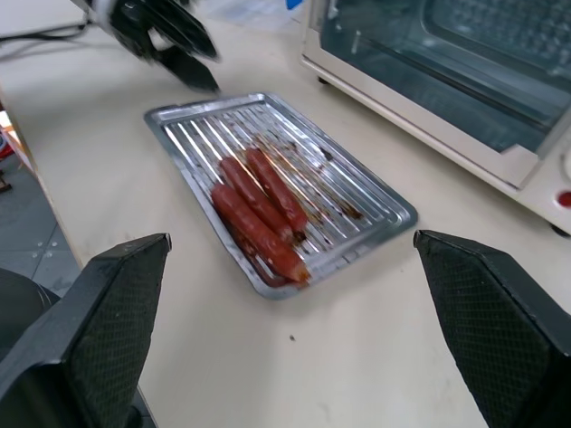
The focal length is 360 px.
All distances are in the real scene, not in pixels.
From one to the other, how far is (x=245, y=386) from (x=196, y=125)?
0.784ft

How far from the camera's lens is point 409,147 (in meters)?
0.37

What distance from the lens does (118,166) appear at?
29.8cm

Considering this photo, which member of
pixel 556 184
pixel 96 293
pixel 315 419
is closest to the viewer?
pixel 96 293

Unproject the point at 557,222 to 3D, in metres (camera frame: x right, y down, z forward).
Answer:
(0.215, 0.006, 0.282)

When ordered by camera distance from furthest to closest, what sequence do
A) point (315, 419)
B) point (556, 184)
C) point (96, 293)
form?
point (556, 184) > point (315, 419) > point (96, 293)

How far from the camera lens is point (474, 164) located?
31.4 cm

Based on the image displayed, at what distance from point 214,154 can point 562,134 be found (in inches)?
10.67

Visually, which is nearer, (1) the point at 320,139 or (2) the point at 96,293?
(2) the point at 96,293

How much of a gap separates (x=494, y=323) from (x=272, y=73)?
44.1 cm

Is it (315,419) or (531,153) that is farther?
(531,153)

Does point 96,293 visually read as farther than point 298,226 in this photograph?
No

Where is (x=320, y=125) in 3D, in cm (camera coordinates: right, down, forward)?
(3.8, -9.5, 38.4)

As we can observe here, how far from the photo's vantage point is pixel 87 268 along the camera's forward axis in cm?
7.4

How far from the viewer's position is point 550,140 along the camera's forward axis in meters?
0.27

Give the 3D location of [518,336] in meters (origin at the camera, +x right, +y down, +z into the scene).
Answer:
(0.041, 0.022, 0.063)

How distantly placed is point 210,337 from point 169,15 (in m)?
0.24

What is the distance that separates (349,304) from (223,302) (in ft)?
0.27

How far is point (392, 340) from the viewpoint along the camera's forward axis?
0.22m

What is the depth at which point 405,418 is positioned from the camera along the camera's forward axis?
0.609 ft

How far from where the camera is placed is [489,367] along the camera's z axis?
0.07 m

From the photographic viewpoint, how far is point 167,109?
344 millimetres

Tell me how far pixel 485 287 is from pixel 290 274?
0.501 ft
